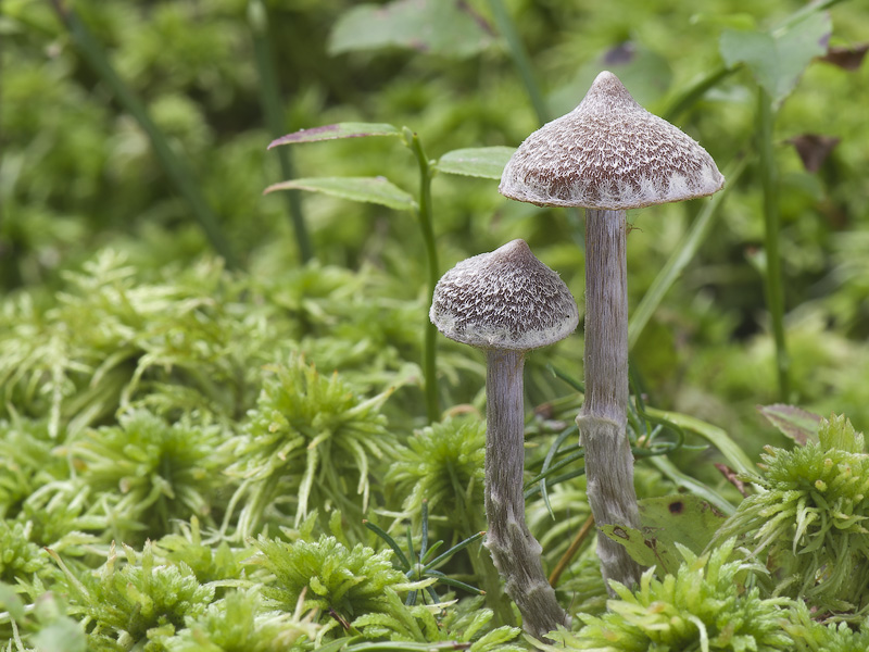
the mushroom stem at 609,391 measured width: 6 mm
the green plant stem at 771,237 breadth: 3 mm
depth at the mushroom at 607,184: 166 mm
